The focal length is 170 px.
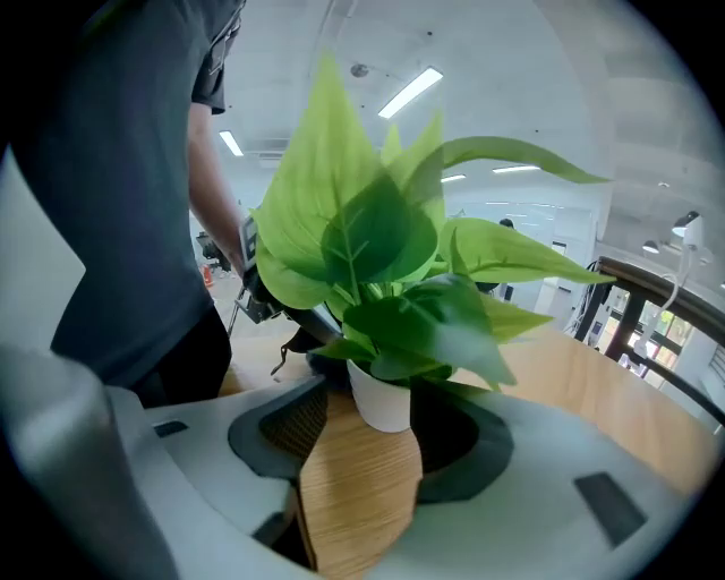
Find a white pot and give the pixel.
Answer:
(380, 400)

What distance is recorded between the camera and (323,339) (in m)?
0.181

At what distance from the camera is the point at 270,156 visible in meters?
3.297

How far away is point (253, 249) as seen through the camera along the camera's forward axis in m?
0.183

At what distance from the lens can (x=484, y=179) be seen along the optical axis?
12.431 ft

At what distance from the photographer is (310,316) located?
0.176 metres
